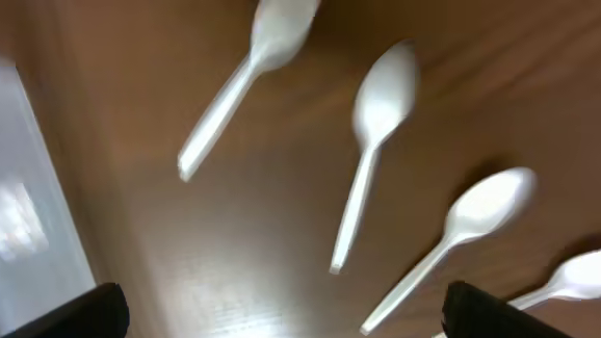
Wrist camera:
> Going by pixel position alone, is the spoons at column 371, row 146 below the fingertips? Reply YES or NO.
NO.
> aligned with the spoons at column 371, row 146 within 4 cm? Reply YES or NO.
NO.
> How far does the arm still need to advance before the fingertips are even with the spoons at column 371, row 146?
17.6 cm.
